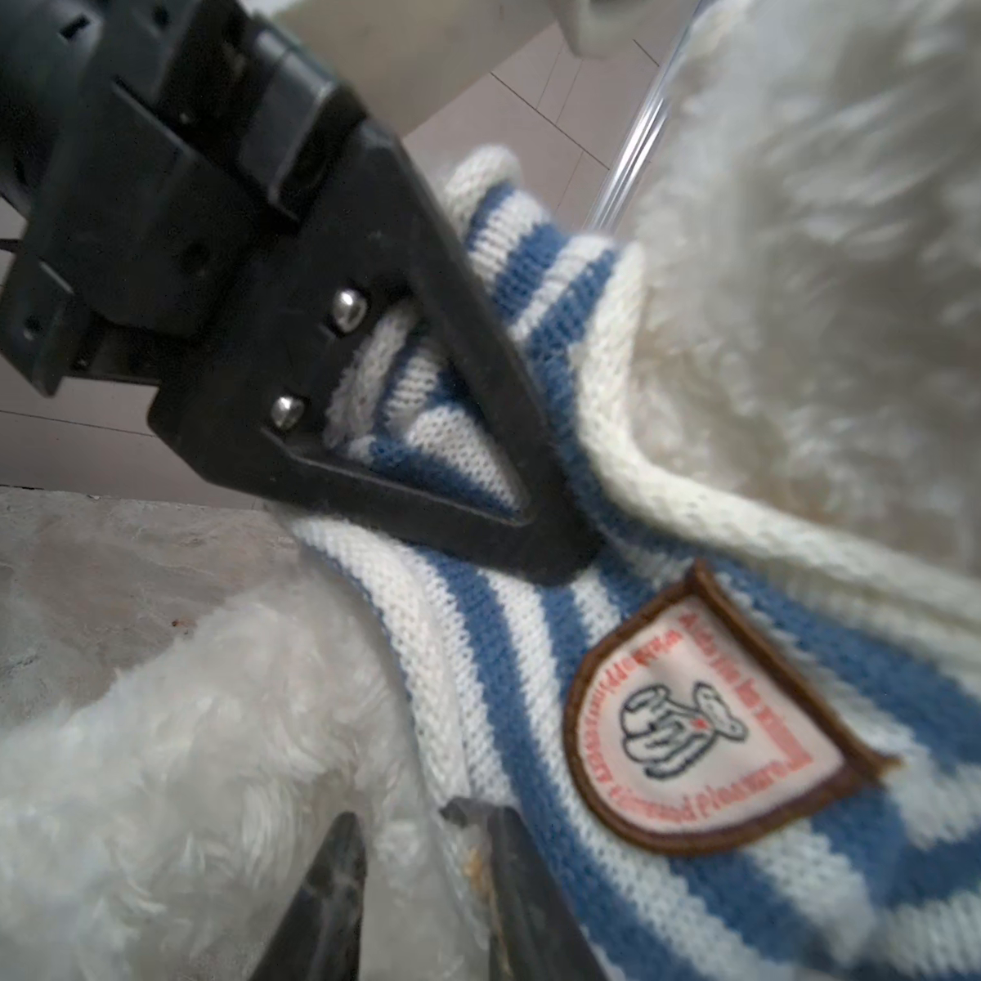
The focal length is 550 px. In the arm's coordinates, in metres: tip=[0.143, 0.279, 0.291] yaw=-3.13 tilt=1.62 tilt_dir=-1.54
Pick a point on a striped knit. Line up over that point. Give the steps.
Striped knit: at (974, 870)
Going straight down, the gripper lands at: (408, 843)
Offset right in the image ≈ 0.060 m
Offset up in the image ≈ -0.019 m
Image right, in the arm's axes = (cos(yaw), sin(yaw)) = (cos(-3.13), sin(-3.13)) = (-1.000, -0.012)
Image up, in the arm's axes = (-sin(yaw), cos(yaw)) = (0.012, -1.000)
Move = offset right × image right + offset up × image up = 0.060 × (-1.000, -0.012) + (-0.019) × (0.012, -1.000) = (-0.060, 0.018) m
New position = tip + move = (0.143, 0.279) + (-0.060, 0.018) = (0.083, 0.297) m
Distance to move = √((-0.060)² + 0.018²) = 0.063 m
Lined up before moving (within 0.02 m)? 0.063 ≥ 0.02, so no
